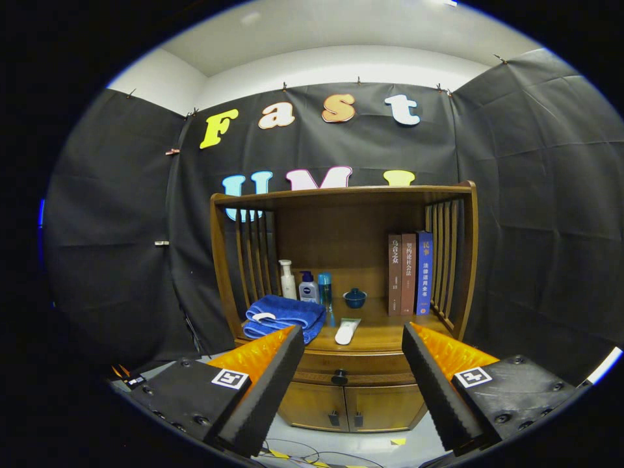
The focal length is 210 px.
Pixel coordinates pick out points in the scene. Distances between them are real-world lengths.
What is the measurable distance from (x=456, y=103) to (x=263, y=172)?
1.280 m

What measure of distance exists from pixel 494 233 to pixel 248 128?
1497mm

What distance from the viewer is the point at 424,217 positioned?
644 millimetres

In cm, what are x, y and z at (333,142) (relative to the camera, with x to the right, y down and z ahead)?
(9.4, -55.8, 103.5)

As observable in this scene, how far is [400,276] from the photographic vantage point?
0.526m

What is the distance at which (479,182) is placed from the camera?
2.627 ft

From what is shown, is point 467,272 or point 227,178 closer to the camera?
point 467,272

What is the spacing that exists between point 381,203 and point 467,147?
79.4 cm

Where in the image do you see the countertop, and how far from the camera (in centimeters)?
(381, 333), 45.0 centimeters

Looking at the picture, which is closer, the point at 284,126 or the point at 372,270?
the point at 372,270

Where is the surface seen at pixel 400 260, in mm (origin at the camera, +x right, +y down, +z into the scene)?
(231, 82, 524)

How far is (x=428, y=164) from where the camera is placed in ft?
3.098

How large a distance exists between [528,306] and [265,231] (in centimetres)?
109.6

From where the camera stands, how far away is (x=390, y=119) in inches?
38.18

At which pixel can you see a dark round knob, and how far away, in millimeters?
(340, 376), 361 millimeters

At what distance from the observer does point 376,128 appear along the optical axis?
3.248 ft

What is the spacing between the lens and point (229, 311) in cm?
45.4

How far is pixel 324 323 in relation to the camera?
1.768 feet

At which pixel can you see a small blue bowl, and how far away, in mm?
(355,298), 608 mm

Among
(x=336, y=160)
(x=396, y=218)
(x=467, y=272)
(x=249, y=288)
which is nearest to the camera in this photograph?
(x=467, y=272)

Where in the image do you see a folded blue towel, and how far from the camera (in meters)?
(284, 315), 0.486 meters

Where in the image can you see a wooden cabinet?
[349, 403]

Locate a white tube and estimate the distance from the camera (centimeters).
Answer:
[346,331], 45.3 centimeters
